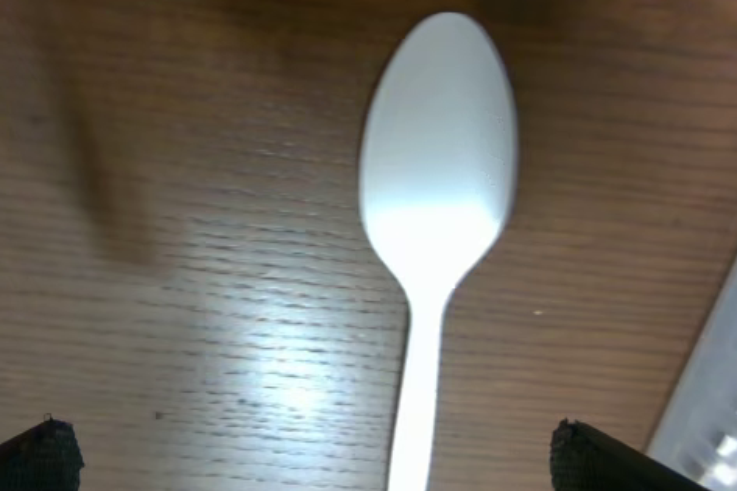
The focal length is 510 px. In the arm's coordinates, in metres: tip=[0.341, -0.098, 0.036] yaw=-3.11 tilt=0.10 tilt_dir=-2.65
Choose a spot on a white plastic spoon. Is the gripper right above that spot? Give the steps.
White plastic spoon: pixel (433, 192)
Spot straight below the gripper: (290, 324)
Error right in the image ≈ 0.035 m
Error up in the image ≈ 0.038 m
Image right, in the arm's axes = (cos(yaw), sin(yaw)) = (cos(-3.11), sin(-3.11)) = (-1.000, -0.032)
Image up, in the arm's axes = (-sin(yaw), cos(yaw)) = (0.032, -1.000)
Move = error right * image right + error up * image up = 0.035 * (-1.000, -0.032) + 0.038 * (0.032, -1.000) = (-0.034, -0.039) m
Goal = tip + move = (0.341, -0.098) + (-0.034, -0.039) = (0.307, -0.137) m
Length of the move = sqrt((-0.034)^2 + (-0.039)^2) = 0.052 m
Lined up (within 0.02 m)? 0.052 >= 0.02, so no
